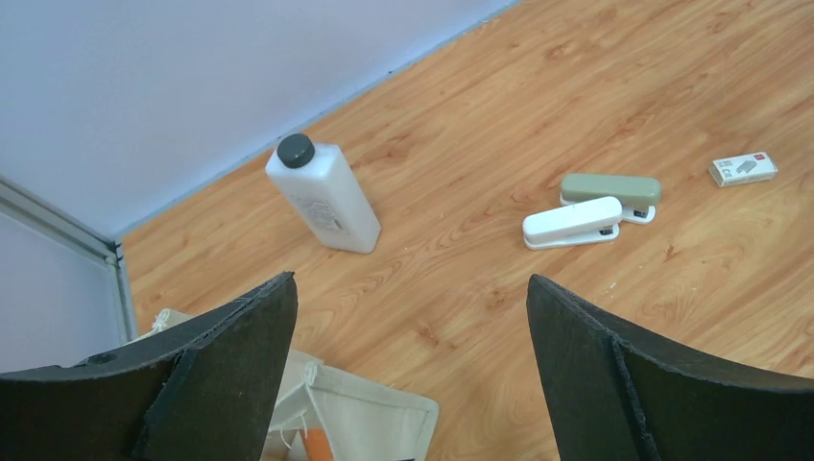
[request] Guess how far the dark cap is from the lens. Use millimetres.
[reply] 407
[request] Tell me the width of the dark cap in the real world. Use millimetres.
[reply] 35
